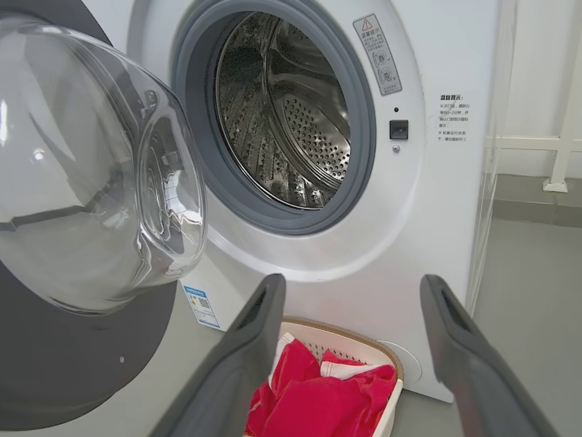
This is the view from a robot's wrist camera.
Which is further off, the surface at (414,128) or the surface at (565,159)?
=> The surface at (565,159).
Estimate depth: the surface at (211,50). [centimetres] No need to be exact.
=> 57 cm.
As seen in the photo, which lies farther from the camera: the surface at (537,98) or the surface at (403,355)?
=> The surface at (537,98).
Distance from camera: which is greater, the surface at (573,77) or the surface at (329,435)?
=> The surface at (573,77).
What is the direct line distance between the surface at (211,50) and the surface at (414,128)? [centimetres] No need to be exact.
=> 35 cm.
